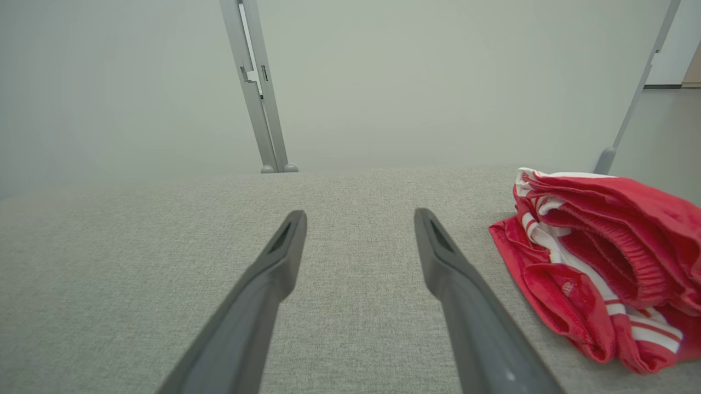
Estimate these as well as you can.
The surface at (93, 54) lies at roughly 24.9 inches from the camera.
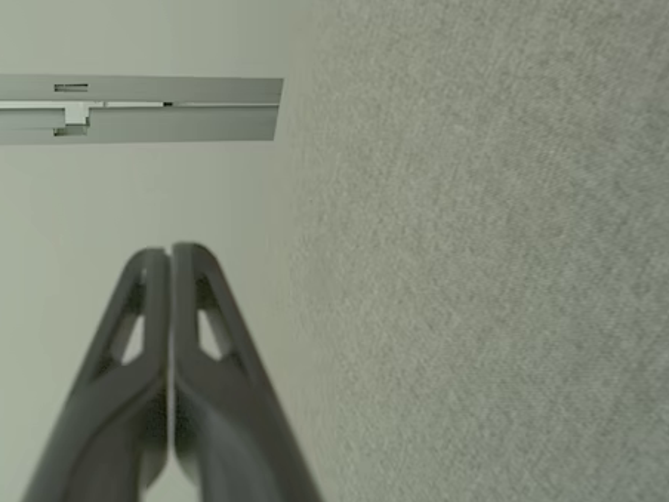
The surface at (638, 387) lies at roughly 7.1 inches from the camera.
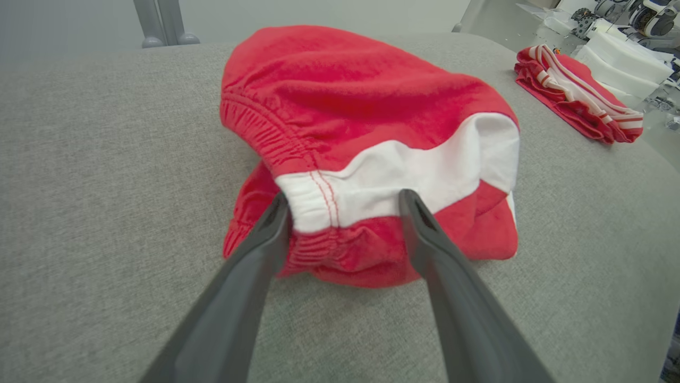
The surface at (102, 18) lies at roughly 16.7 inches from the camera.
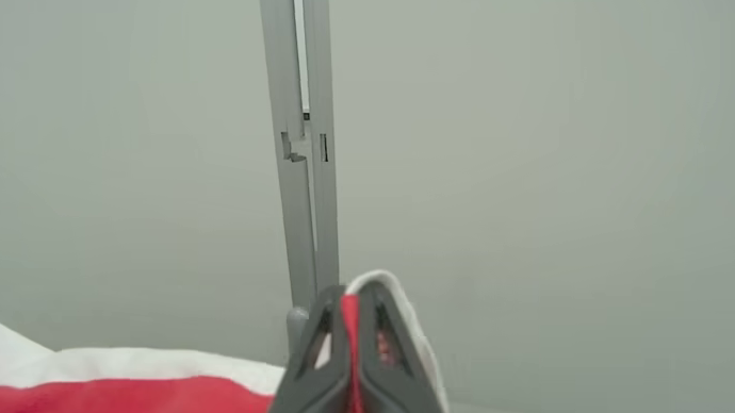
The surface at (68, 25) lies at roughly 26.3 inches from the camera.
